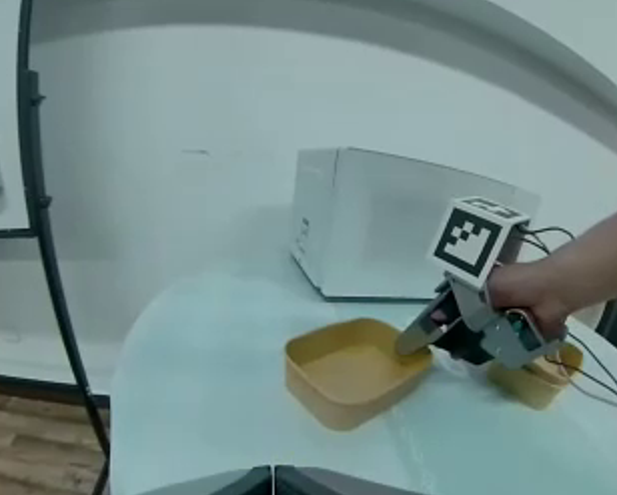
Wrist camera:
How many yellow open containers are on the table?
There are two yellow open containers on the table.

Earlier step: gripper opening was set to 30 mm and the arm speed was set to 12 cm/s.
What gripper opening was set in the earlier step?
30 mm

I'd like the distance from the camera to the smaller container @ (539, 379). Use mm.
313 mm

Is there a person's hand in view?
Yes, on the right.

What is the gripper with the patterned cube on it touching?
A yellow open container.

